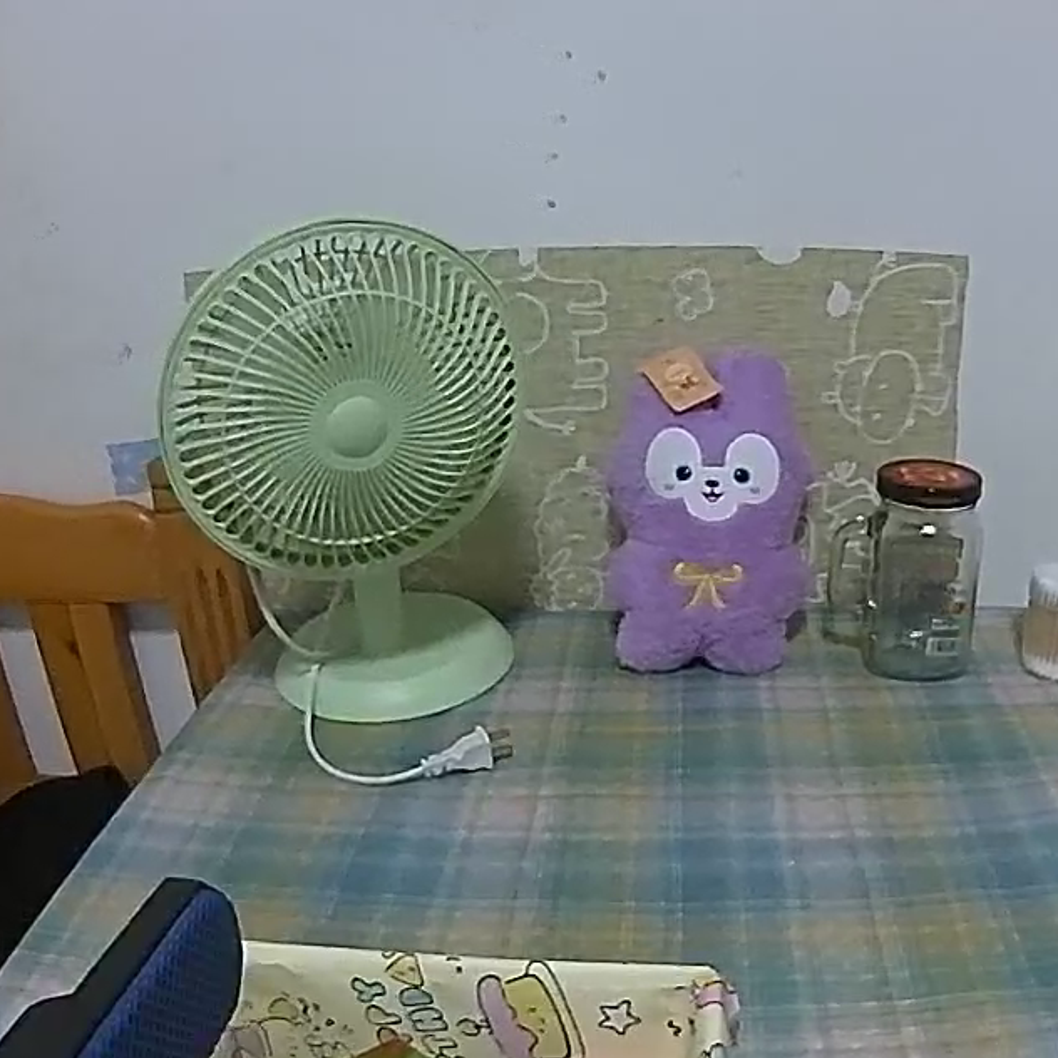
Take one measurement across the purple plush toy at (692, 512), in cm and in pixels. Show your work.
Real size ≈ 12.3 cm
Endpoints: (618, 512), (799, 512)
Size in pixels = 799 − 618 = 181 px
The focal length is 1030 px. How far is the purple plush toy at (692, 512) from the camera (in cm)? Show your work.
Distance = focal length × real size ÷ size in pixels = 1030 × 12.3 ÷ 181 = 70.0 cm
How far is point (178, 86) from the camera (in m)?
0.649
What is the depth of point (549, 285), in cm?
71.5
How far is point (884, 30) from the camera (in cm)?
63.5
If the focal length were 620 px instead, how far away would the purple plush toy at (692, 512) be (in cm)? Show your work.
Distance = focal length × real size ÷ size in pixels = 620 × 12.3 ÷ 181 = 42.1 cm
